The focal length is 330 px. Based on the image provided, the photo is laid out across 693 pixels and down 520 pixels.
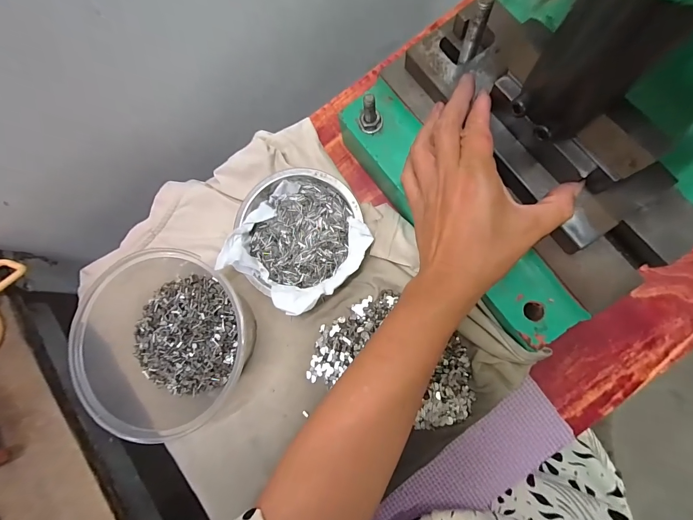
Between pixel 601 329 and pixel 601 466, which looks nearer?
pixel 601 329

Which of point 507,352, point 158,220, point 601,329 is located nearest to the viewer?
point 507,352

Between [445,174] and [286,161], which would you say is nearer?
[445,174]

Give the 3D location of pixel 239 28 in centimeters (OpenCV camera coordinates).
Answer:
(-11.4, -24.5, 34.6)

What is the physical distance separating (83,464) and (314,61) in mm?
488

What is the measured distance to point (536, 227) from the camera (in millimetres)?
207

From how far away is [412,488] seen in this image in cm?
28.2

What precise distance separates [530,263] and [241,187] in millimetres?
279

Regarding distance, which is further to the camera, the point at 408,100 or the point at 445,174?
the point at 408,100

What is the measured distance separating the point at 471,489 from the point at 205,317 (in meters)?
0.273

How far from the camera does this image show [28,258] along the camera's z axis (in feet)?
1.188

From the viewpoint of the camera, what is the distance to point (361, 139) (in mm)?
283

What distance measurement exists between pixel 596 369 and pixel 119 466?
1.460ft

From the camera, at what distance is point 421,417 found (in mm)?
286

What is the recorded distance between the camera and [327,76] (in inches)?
17.11

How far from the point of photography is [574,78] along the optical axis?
6.59 inches

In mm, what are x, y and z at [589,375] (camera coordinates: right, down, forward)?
(215, 102, 289)

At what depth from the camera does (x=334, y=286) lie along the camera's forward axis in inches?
11.24

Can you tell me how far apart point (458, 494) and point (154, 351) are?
291 mm

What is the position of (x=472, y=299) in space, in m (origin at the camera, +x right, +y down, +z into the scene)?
(0.081, 0.025, 0.212)

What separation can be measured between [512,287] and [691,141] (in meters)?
0.172

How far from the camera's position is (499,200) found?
0.203m

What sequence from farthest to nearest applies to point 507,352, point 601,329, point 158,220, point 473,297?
point 158,220 > point 601,329 > point 507,352 > point 473,297
